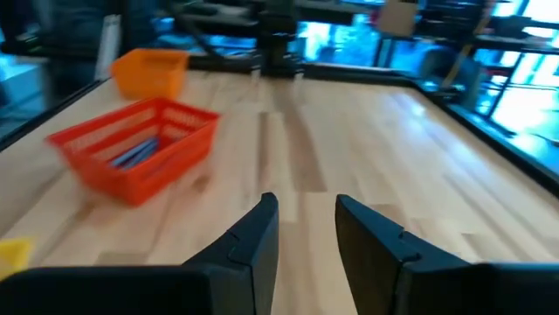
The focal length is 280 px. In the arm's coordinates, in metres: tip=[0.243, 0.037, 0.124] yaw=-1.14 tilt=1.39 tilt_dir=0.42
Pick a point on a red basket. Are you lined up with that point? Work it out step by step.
Red basket: pixel (93, 141)
Going straight down, the gripper lands: below the image
Error right in the image: about -0.227 m
Error up in the image: about 0.206 m
Image right, in the arm's axes = (cos(yaw), sin(yaw)) = (cos(-1.14), sin(-1.14)) = (0.418, -0.909)
Image up, in the arm's axes = (-sin(yaw), cos(yaw)) = (0.909, 0.418)
Move = error right * image right + error up * image up = -0.227 * (0.418, -0.909) + 0.206 * (0.909, 0.418) = (0.092, 0.292) m
New position = tip + move = (0.243, 0.037) + (0.092, 0.292) = (0.335, 0.329) m
Length of the move = sqrt(0.092^2 + 0.292^2) = 0.306 m
Lined up (within 0.02 m)? 0.306 >= 0.02, so no
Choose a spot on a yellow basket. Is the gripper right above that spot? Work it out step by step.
Yellow basket: pixel (14, 248)
Going straight down, the gripper lands: below the image
Error right in the image: about -0.175 m
Error up in the image: about 0.039 m
Image right, in the arm's axes = (cos(yaw), sin(yaw)) = (cos(-1.14), sin(-1.14)) = (0.418, -0.909)
Image up, in the arm's axes = (-sin(yaw), cos(yaw)) = (0.909, 0.418)
Move = error right * image right + error up * image up = -0.175 * (0.418, -0.909) + 0.039 * (0.909, 0.418) = (-0.038, 0.175) m
New position = tip + move = (0.243, 0.037) + (-0.038, 0.175) = (0.205, 0.212) m
Length of the move = sqrt((-0.038)^2 + 0.175^2) = 0.179 m
Lined up (within 0.02 m)? 0.179 >= 0.02, so no
